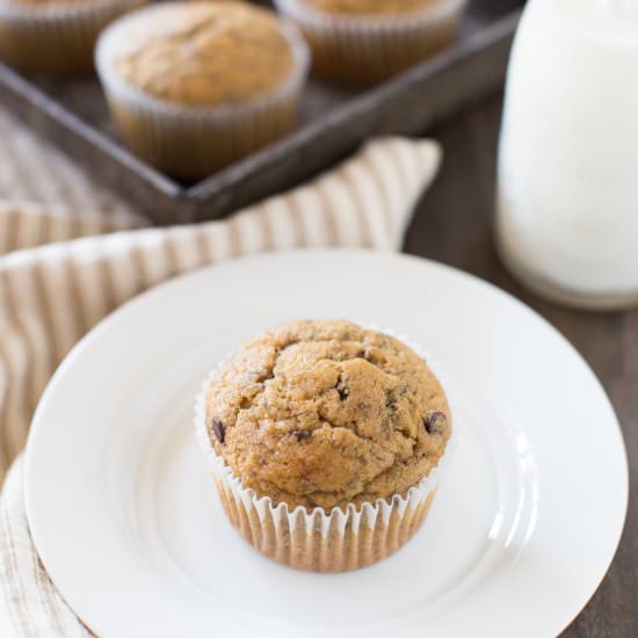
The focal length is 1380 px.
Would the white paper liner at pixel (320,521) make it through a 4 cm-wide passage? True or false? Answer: false
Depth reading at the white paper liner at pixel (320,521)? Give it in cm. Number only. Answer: 37.1
